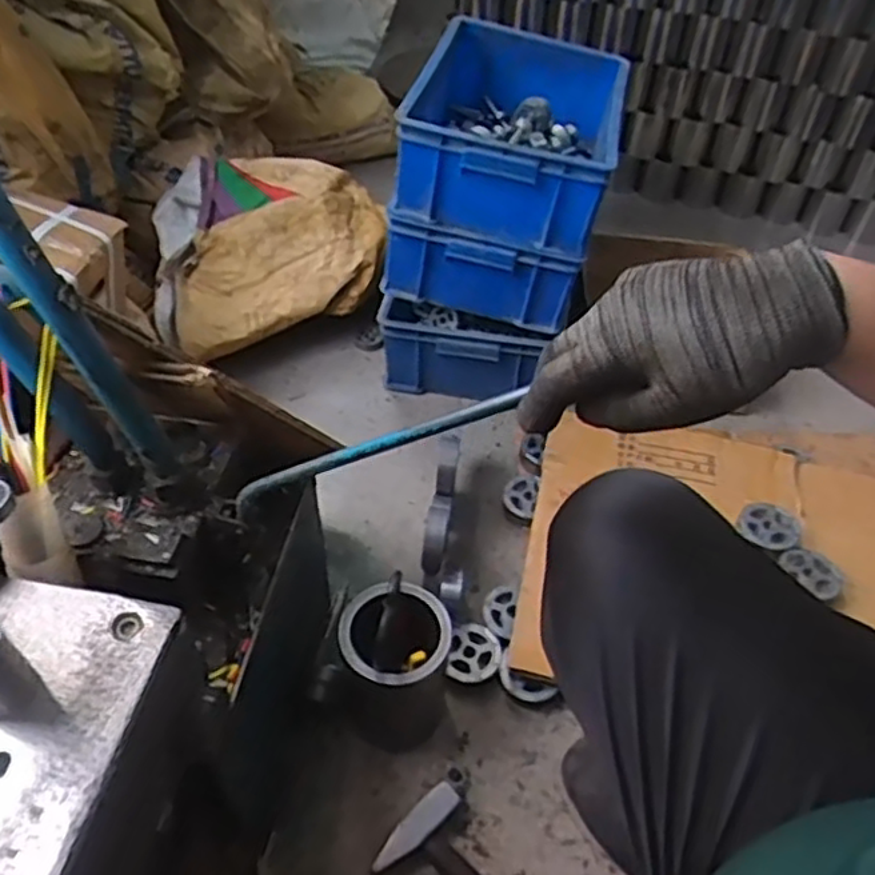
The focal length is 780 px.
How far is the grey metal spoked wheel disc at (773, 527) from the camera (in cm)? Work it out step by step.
Opposite edges: (740, 513), (800, 543)
Actual span ≈ 9.1 cm
Apparent span = √((800 - 740)² + (543 - 513)²) = 67 px
Depth = focal length · actual span / apparent span = 780 · 9.1 / 67 = 105.9 cm
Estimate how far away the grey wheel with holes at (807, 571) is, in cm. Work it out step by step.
Opposite edges: (782, 552), (840, 598)
Actual span ≈ 9.4 cm
Apparent span = √((840 - 782)² + (598 - 552)²) = 74 px
Depth = focal length · actual span / apparent span = 780 · 9.4 / 74 = 99.1 cm
